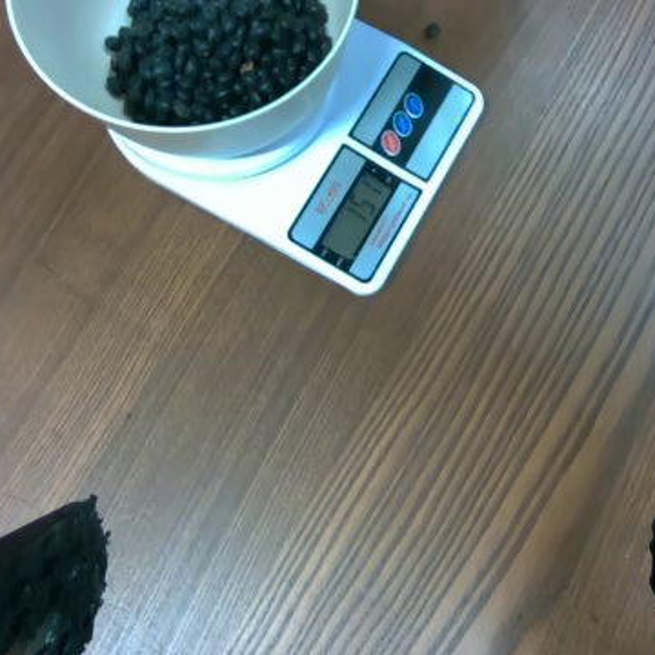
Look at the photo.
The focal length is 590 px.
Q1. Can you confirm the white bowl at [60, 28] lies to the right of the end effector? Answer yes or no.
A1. No.

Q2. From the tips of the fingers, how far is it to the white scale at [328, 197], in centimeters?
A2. Approx. 27.6 centimeters.

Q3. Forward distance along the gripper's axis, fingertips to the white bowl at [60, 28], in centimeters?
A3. Approx. 26.2 centimeters.

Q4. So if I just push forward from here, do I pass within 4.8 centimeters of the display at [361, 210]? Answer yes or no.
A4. Yes.

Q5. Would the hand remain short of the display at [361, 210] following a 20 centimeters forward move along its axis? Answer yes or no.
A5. Yes.

